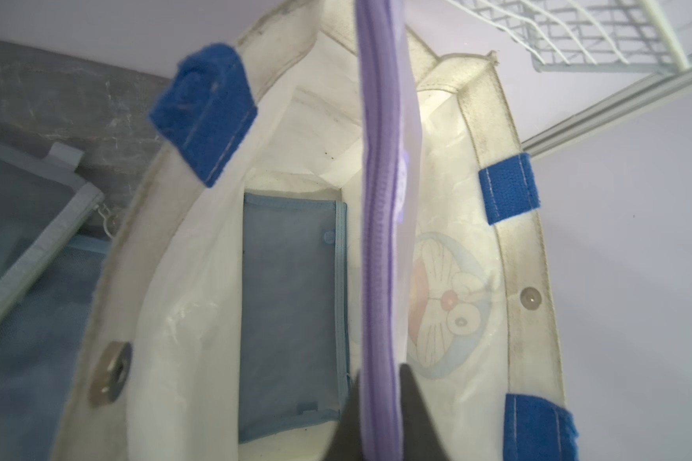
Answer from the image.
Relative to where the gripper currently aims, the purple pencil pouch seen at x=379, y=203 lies 0.00 m right and 0.07 m up.
